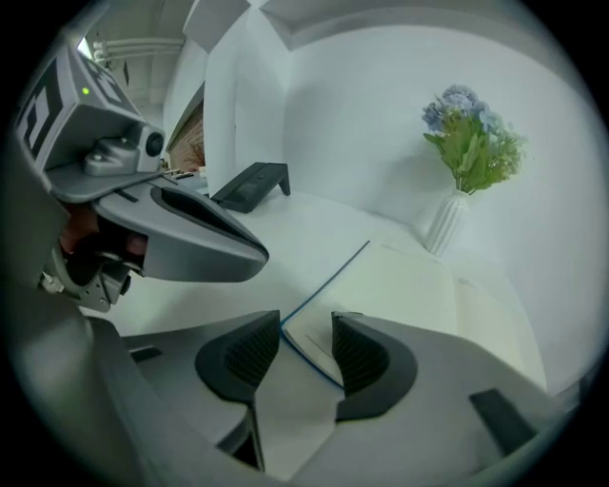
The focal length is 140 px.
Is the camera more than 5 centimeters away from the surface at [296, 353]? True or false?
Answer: true
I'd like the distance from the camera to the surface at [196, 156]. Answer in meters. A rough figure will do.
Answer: Looks like 0.72 meters.
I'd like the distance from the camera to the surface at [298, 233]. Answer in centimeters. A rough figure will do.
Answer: 25 centimeters from the camera.
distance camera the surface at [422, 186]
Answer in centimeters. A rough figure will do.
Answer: 27 centimeters, roughly.
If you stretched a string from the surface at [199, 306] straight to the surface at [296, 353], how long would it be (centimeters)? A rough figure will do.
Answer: Best guess: 11 centimeters.
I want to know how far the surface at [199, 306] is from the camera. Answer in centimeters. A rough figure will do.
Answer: Roughly 12 centimeters from the viewpoint.
